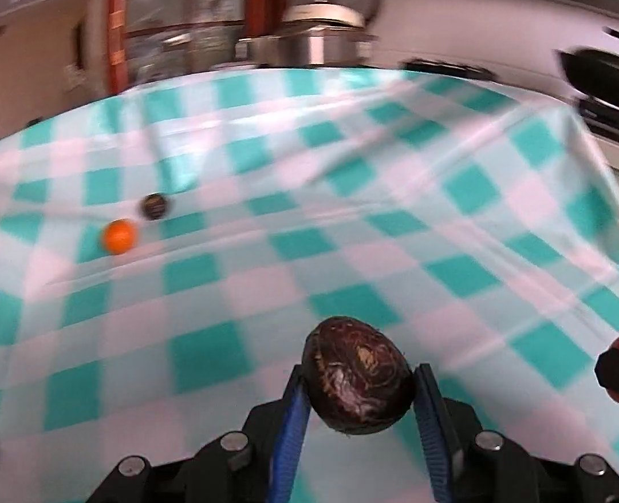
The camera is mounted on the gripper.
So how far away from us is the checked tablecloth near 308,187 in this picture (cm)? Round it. ~48 cm
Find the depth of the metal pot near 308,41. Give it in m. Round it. ~0.98 m
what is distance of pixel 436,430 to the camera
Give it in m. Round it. ~0.08 m
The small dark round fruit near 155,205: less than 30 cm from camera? no
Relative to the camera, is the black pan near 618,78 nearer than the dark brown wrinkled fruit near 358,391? no
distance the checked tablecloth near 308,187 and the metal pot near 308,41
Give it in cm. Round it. ~77 cm
